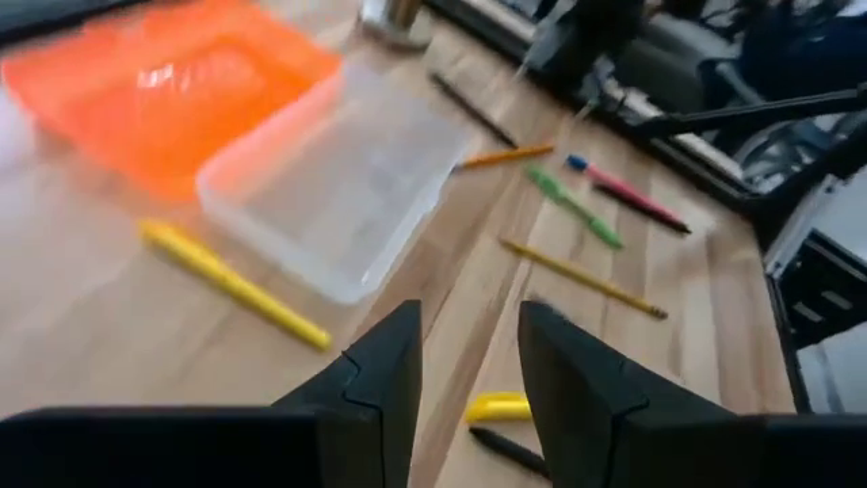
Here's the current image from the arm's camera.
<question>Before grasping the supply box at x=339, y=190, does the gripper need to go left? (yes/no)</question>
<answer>yes</answer>
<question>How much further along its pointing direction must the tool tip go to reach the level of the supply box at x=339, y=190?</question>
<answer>0.259 m</answer>
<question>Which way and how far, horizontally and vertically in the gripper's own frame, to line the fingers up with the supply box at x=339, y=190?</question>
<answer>left by 0.091 m, down by 0.023 m</answer>
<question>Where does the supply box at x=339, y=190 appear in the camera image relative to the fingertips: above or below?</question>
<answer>above</answer>
